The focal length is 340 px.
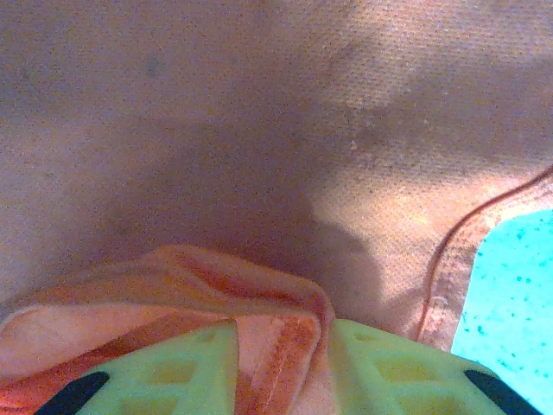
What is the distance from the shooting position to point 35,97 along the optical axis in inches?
4.41

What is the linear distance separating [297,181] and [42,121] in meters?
0.089

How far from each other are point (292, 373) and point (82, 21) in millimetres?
133

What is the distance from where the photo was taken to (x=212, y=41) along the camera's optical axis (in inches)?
4.06

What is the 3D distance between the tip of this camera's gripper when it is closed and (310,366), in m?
0.035

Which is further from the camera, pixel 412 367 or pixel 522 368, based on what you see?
pixel 522 368

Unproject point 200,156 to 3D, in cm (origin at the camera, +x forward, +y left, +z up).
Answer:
(11.4, 2.6, 1.8)

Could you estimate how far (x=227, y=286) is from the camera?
104 mm

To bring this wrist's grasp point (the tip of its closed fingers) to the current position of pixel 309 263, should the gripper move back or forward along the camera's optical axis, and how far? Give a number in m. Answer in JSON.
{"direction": "forward", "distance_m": 0.029}

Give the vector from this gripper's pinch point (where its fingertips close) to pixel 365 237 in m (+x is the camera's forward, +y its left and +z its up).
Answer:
(0.024, -0.029, 0.025)

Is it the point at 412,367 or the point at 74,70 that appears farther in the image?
the point at 74,70

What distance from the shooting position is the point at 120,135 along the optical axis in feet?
0.372

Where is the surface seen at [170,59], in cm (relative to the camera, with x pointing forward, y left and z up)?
(10.5, 3.4, 4.8)

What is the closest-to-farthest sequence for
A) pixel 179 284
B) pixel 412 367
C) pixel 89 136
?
pixel 412 367 < pixel 179 284 < pixel 89 136

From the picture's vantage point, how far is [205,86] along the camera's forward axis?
0.107 m

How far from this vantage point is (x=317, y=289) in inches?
4.37

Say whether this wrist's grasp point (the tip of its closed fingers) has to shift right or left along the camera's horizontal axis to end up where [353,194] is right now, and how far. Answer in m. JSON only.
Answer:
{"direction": "right", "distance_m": 0.024}

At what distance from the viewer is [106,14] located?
0.103 meters

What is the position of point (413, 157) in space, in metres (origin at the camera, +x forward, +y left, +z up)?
(0.108, -0.043, 0.017)

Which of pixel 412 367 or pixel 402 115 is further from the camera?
pixel 402 115

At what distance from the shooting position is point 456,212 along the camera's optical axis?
0.356ft

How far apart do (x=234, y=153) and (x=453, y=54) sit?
0.239 feet

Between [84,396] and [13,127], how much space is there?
4.04 inches

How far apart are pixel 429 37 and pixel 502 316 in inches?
3.96

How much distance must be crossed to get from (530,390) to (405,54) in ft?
0.442

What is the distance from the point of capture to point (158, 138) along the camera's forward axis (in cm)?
11.3

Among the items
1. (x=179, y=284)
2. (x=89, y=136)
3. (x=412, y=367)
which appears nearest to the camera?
(x=412, y=367)
